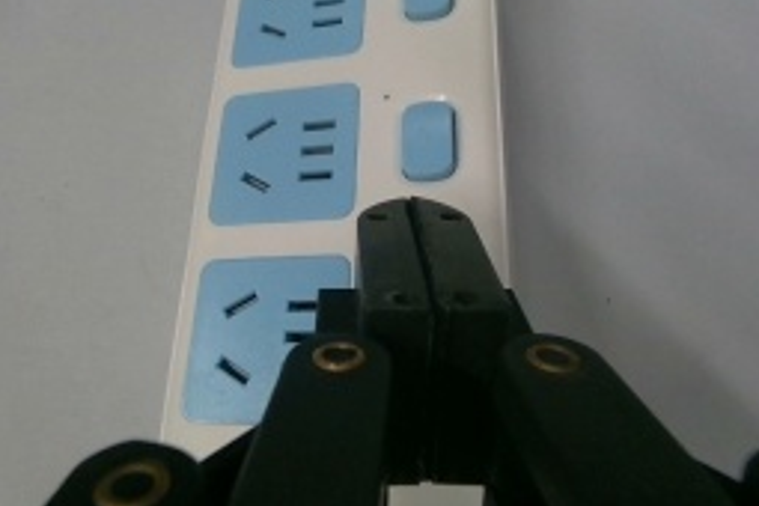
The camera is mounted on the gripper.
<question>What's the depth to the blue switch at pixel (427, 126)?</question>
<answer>The distance between the lens and the blue switch at pixel (427, 126) is 0.139 m.</answer>
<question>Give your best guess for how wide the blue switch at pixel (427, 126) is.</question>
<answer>A gripper closing on the blue switch at pixel (427, 126) needs an opening of about 0.011 m.</answer>
